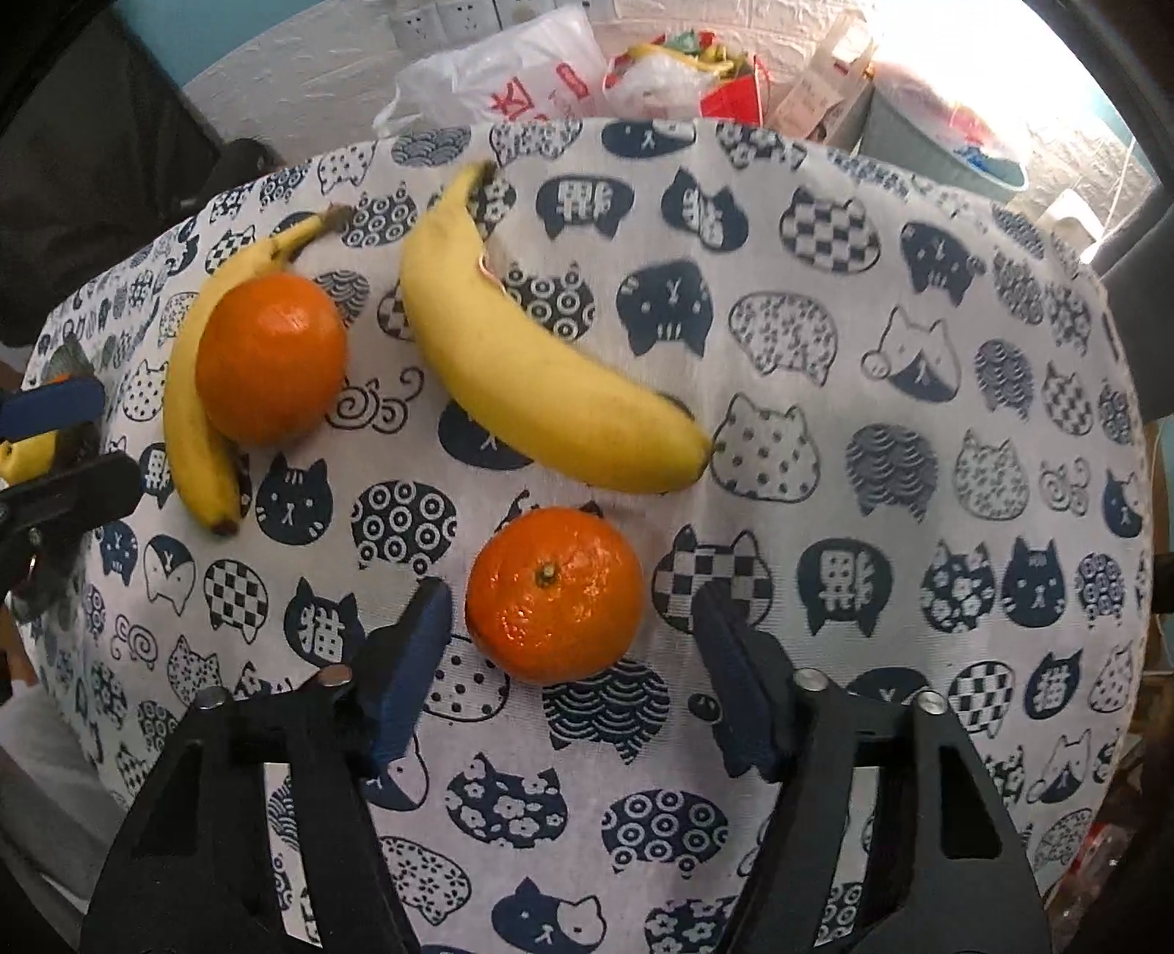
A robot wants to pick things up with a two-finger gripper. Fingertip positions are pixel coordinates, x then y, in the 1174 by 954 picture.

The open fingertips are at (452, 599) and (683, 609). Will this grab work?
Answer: Yes

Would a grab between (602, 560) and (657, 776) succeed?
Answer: No

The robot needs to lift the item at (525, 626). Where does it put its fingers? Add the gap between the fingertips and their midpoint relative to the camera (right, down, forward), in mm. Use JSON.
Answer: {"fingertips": [[547, 482], [582, 709]], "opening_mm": 68, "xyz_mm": [-1, 35, 127]}

